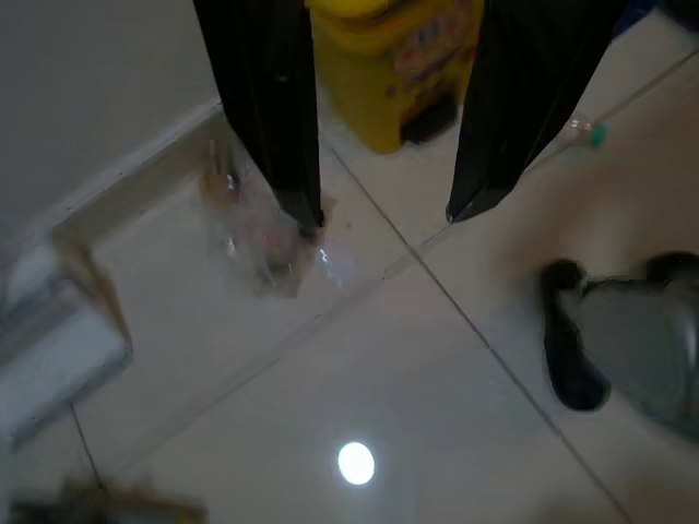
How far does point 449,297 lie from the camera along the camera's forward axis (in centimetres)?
62.5

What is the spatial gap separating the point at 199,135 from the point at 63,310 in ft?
1.14

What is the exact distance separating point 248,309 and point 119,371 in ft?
0.77

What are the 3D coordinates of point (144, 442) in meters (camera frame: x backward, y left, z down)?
(-0.641, 0.290, 0.247)

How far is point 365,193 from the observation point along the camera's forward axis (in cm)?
69.8

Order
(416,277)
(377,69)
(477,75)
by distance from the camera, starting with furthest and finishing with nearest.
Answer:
(416,277), (377,69), (477,75)

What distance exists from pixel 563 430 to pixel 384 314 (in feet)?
0.87

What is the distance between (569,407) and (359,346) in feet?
0.91

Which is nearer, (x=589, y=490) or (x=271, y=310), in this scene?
(x=589, y=490)

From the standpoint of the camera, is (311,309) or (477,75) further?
(311,309)

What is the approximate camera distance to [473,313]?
608mm

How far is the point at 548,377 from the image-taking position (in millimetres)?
571

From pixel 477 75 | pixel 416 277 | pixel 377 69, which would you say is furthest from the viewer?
pixel 416 277

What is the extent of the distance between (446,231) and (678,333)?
0.43 metres

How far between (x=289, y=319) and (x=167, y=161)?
0.33m

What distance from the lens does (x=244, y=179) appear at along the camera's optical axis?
0.66 metres

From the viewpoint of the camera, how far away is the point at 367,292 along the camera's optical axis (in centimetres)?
64.7

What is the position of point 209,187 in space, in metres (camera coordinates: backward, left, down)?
(-0.730, 0.224, -0.143)

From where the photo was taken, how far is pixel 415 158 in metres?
0.69

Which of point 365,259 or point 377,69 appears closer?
point 377,69

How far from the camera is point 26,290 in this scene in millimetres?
665

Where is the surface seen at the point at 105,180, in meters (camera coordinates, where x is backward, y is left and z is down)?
(-0.693, 0.377, -0.147)

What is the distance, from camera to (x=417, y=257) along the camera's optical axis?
25.79 inches
